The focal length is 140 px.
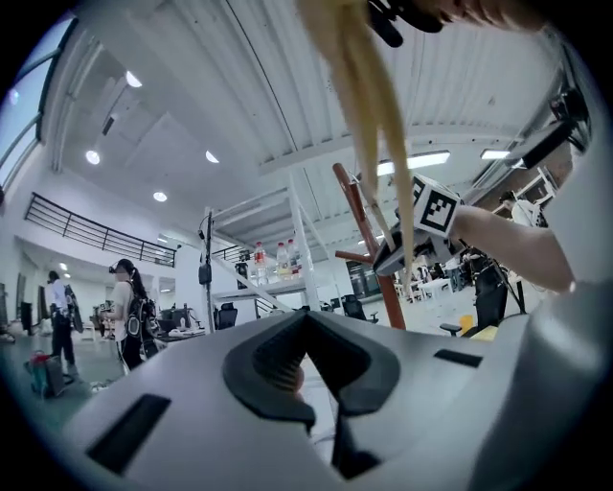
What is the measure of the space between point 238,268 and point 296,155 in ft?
4.482

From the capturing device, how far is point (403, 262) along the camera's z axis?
0.228 metres

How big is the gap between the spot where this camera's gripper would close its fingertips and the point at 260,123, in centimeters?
161.8

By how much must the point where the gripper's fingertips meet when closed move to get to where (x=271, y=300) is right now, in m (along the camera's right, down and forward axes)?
(-0.150, 0.178, 0.452)

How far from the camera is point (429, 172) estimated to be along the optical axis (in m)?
2.132

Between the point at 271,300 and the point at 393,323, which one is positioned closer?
the point at 393,323

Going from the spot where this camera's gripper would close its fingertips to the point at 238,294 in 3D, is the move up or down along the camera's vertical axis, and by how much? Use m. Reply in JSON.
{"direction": "down", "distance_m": 0.193}

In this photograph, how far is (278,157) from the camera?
1.550 meters

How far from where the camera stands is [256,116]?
1.034 m

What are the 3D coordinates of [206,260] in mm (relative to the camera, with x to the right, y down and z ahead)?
(-533, 88, 685)

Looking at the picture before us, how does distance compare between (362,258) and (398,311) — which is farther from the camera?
(362,258)

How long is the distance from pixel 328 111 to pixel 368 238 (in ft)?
5.033

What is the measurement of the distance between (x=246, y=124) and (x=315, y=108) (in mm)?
670

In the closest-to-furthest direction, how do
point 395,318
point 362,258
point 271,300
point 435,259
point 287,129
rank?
point 435,259 < point 395,318 < point 362,258 < point 271,300 < point 287,129

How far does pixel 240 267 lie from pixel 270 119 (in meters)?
1.341

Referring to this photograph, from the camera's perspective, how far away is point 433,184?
16.4cm

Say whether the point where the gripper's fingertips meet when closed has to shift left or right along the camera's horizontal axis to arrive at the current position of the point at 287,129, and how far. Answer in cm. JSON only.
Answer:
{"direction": "left", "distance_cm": 19.5}

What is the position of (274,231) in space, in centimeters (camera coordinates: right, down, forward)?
(-23.1, -9.0, 103.3)

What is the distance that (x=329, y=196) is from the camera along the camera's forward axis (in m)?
2.502

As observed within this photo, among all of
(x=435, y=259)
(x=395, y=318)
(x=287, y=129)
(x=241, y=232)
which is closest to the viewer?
(x=435, y=259)

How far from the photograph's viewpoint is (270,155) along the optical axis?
149.8cm

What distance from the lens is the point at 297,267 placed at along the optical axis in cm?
63.9

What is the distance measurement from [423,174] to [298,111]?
257.8 centimetres

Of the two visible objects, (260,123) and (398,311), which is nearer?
(398,311)

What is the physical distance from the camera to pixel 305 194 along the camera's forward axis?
231.0cm

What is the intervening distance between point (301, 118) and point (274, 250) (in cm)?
136.3

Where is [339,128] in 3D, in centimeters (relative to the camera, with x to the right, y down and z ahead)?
(36.9, -127.6, 134.1)
